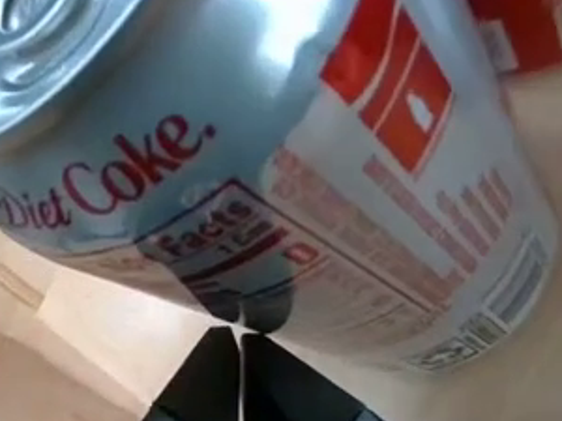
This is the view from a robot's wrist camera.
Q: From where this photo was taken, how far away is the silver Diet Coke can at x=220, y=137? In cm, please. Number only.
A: 6.2
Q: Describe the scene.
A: A silver Diet Coke can with red and dark lettering fills most of the view, tilted in the frame above a pale surface. The dark tips of a gripper reach up from the bottom edge toward the can. Part of a red object shows in the top right corner.
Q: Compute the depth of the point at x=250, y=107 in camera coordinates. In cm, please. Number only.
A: 6.1
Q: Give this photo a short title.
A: Gripper at a Diet Coke can
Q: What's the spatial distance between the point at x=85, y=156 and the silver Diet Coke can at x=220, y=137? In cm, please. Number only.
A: 1.4
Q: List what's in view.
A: Diet Coke can, black gripper tips, pale surface, part of a red object
